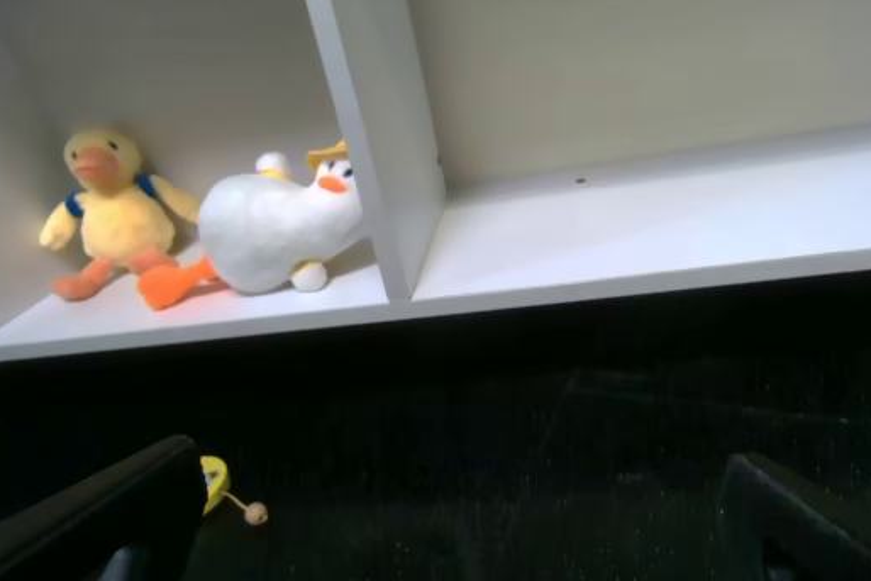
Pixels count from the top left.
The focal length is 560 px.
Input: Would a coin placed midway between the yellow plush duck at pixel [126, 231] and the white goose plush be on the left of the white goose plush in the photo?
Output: yes
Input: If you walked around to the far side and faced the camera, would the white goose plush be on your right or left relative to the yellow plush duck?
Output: left
